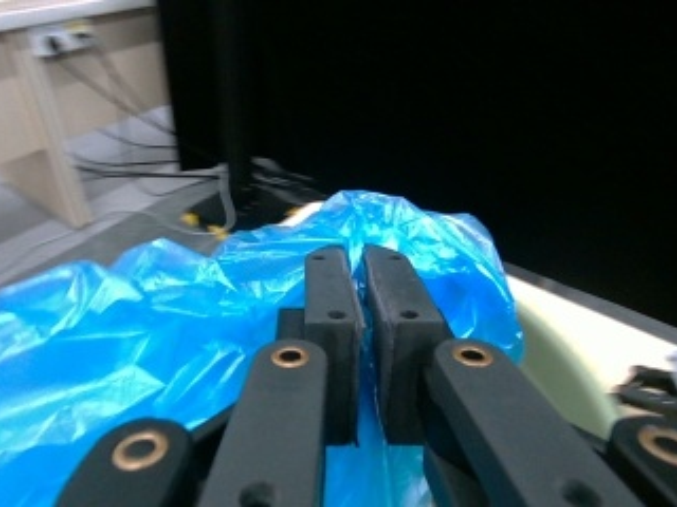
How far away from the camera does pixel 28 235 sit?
1546 millimetres

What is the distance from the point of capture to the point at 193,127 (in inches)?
59.87

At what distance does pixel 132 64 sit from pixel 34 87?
0.319 metres

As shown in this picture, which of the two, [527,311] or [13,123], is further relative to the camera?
[13,123]

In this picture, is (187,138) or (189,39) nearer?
(189,39)

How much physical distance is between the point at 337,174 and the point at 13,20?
0.964 meters

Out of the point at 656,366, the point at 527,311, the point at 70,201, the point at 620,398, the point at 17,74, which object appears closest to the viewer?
the point at 527,311

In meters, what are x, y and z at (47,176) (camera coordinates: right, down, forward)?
(-0.989, -0.263, 1.507)

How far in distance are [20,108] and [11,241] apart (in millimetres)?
483

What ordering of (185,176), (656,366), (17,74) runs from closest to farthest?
(656,366)
(17,74)
(185,176)

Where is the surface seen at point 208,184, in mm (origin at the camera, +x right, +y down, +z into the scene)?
(-539, -285, 1876)

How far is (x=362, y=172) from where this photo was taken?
1.338 m

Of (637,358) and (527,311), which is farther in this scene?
(637,358)

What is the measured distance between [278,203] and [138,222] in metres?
0.515

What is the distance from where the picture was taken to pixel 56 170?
1450 mm

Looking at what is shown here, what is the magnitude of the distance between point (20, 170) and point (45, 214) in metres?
0.181

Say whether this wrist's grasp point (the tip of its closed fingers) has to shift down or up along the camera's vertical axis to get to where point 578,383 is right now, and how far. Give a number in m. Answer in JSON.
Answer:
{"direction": "down", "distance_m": 0.053}

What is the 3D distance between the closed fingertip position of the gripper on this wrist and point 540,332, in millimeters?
157

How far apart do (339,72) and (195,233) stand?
766mm

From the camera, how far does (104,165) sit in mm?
1922

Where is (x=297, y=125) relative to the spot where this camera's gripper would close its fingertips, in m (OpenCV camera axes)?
(-0.133, -0.402, 1.296)

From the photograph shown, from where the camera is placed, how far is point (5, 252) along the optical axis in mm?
1467

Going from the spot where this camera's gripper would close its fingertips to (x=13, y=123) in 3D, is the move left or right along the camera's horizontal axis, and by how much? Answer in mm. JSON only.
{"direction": "left", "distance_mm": 957}

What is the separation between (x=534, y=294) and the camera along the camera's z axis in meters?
0.544

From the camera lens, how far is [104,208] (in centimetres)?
169.3

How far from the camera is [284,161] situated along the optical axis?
60.63 inches

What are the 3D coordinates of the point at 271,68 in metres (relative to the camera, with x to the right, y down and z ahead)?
(-0.199, -0.549, 1.351)
